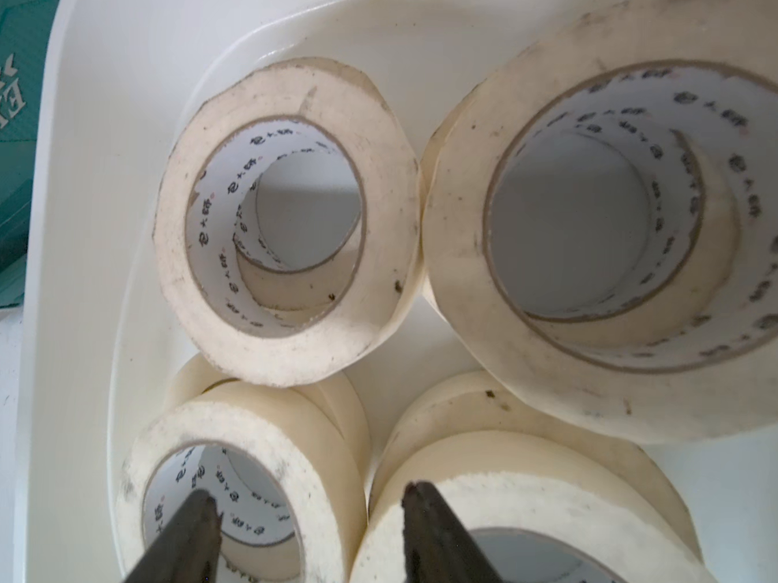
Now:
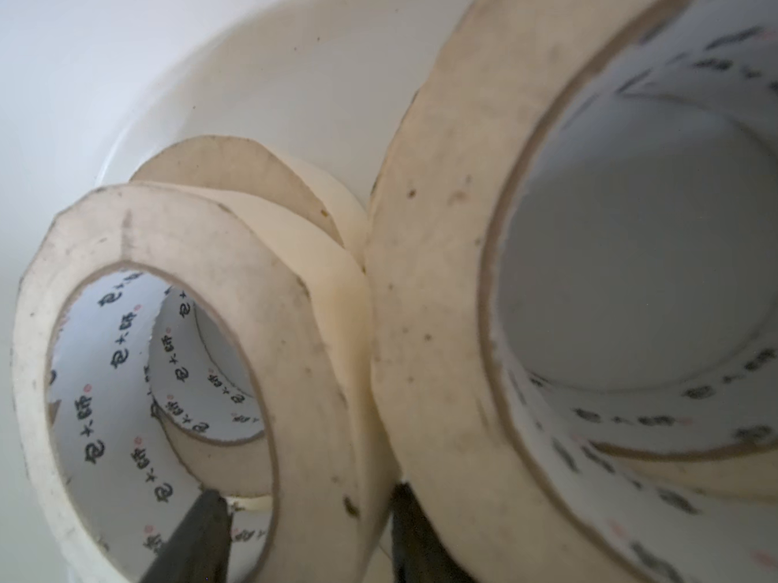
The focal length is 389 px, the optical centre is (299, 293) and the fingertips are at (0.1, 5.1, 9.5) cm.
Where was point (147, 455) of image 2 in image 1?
[226, 261]
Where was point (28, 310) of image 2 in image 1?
[203, 124]
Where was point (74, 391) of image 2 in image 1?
[207, 193]
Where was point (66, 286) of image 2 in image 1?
[243, 118]
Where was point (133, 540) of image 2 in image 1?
[218, 300]
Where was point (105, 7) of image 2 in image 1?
out of view
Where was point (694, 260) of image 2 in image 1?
[585, 243]
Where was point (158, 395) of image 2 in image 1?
[237, 230]
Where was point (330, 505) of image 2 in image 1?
[388, 284]
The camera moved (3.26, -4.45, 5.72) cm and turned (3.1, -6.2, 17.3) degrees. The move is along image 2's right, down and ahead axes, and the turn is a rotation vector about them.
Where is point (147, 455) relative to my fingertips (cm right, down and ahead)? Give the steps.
Same point in image 1: (226, 261)
Lens distortion: small, but non-square pixels can throw off triangulation
Depth by eye ≈ 11.7 cm
Right of the camera ≈ -4.6 cm
Down from the camera ≈ 4.6 cm
Offset = (right, down, depth) - fingertips = (-4.6, 4.6, 11.7) - (0.1, 5.1, 9.5) = (-4.7, -0.5, 2.2) cm
Between the fingers? no
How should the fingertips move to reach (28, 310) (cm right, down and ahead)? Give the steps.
Same point in image 1: (203, 124)
Lens distortion: small
Without the rotation = (203, 124) rotated by (-3.1, 6.2, -17.3) degrees = (207, 180)
Disparity in x = 207 - 28 = 179 px
Pixels from centre = 207 - 299 = -92 px
Depth = (focal length × move right - pixels from centre × move ahead) / disparity = (389 × 3.26 - (-92) × 5.72) / 179 = (1268.14 - (-526.24)) / 179 = 1794.38 / 179 = 10.0 cm
Right of the camera = (x - centre x) × depth / focal length = (28 - 299) × 10.0 / 389 = -7.0 cm
Down from the camera = (y - centre y) × depth / focal length = (310 - 293) × 10.0 / 389 = 0.4 cm
Offset = (right, down, depth) - fingertips = (-7.0, 0.4, 10.0) - (0.1, 5.1, 9.5) = (-7.1, -4.7, 0.5) cm
Between the fingers? no
